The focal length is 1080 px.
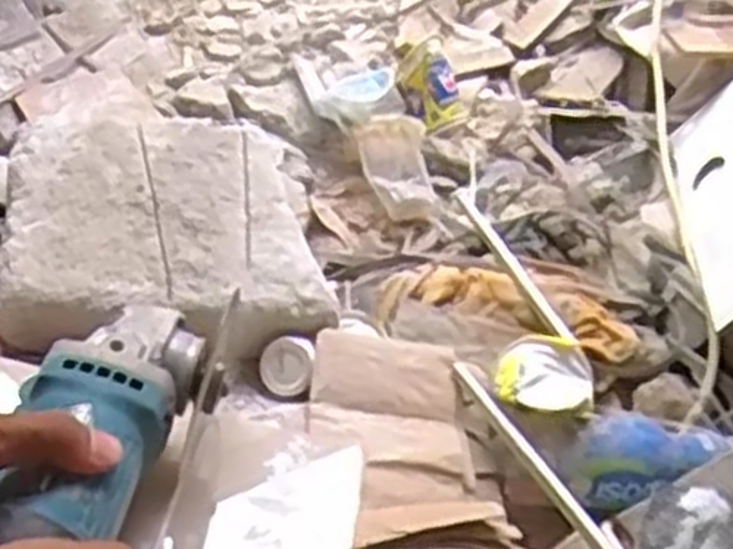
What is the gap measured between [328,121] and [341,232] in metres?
0.123

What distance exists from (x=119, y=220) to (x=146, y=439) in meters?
0.350

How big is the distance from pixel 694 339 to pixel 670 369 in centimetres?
3.4

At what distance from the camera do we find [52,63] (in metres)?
1.055

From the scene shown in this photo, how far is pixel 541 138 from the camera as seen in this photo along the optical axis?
1.065 m

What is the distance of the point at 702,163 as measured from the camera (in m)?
0.975

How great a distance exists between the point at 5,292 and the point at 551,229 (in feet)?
1.442

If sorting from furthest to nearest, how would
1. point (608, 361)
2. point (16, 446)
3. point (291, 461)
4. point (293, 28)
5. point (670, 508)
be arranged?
point (293, 28) > point (608, 361) > point (670, 508) > point (291, 461) > point (16, 446)

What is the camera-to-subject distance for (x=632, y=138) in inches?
40.76

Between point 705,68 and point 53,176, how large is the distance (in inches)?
23.88

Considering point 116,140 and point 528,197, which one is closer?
point 116,140

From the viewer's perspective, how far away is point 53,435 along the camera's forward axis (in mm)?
446

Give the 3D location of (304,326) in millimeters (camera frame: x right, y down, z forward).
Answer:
(-47, 39, 810)

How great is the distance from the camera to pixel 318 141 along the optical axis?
3.442 ft

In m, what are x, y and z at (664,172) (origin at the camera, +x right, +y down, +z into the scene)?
(0.254, -0.090, 0.987)

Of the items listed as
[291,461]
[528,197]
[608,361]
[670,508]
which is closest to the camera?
[291,461]

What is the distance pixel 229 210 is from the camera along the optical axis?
2.750ft

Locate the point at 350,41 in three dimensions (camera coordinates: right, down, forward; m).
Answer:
(-0.018, -0.252, 1.172)

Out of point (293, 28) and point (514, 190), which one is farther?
point (293, 28)

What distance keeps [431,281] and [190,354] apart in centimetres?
36.5

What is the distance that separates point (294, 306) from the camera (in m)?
0.802

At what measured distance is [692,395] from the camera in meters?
0.839
